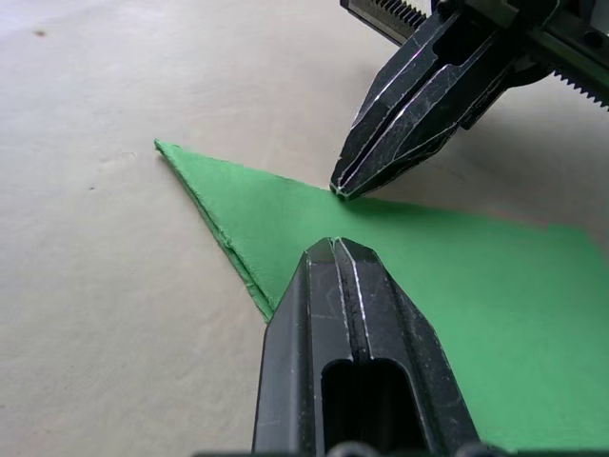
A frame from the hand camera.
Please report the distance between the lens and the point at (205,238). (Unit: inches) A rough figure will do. Seen from the camera, the point at (205,238) lies at a depth of 4 in.
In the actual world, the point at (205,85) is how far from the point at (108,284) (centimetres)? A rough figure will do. distance from the point at (205,85) to the point at (108,284) is roughly 9 cm
